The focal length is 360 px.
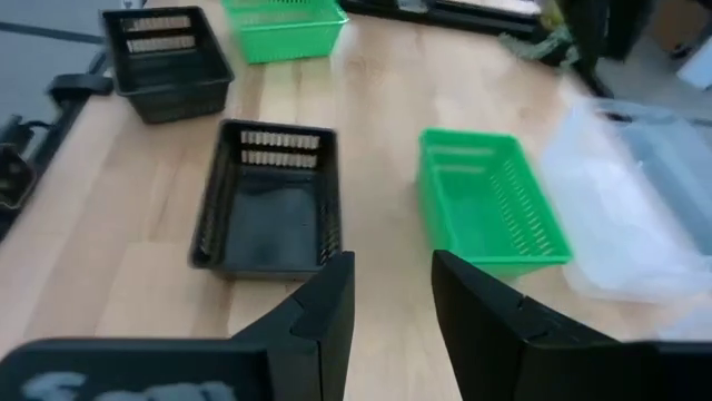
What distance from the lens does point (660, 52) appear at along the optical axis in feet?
8.91

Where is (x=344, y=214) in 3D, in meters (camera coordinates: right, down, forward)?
(-0.015, 0.012, 0.364)

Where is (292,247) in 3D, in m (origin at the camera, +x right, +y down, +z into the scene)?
(-0.061, 0.041, 0.329)

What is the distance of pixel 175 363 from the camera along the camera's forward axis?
36 mm

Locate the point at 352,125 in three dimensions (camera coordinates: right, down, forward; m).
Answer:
(-0.008, -0.094, 0.442)

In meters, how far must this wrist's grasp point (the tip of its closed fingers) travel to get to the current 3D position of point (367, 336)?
0.21

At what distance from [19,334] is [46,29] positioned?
183.2 cm

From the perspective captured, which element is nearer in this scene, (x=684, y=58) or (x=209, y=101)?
(x=209, y=101)

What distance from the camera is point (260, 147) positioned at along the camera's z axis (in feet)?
1.18

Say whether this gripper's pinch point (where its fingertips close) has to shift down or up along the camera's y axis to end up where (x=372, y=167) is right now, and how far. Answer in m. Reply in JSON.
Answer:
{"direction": "up", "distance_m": 0.058}

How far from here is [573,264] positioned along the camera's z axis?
364mm

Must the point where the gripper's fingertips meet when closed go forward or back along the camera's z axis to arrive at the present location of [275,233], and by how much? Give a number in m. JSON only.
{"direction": "forward", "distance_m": 0.226}

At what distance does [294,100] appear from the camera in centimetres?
44.9

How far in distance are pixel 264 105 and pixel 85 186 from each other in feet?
0.66

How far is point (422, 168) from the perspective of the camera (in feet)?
1.23

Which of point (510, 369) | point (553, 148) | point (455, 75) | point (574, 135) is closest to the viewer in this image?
point (510, 369)

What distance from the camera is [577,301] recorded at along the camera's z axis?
0.35m

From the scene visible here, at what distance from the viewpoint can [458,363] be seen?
0.280 feet

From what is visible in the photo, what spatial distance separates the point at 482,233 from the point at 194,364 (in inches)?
14.56

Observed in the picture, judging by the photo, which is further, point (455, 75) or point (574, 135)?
point (455, 75)

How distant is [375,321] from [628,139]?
0.36m

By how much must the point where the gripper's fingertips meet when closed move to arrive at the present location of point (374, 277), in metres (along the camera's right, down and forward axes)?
(0.003, 0.049, 0.219)

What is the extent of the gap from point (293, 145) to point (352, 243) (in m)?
0.11

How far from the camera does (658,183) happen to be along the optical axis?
1.372 feet

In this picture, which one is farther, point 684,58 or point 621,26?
point 684,58

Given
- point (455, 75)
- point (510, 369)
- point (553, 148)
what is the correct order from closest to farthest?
point (510, 369) → point (553, 148) → point (455, 75)

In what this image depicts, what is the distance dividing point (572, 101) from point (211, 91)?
52.6 cm
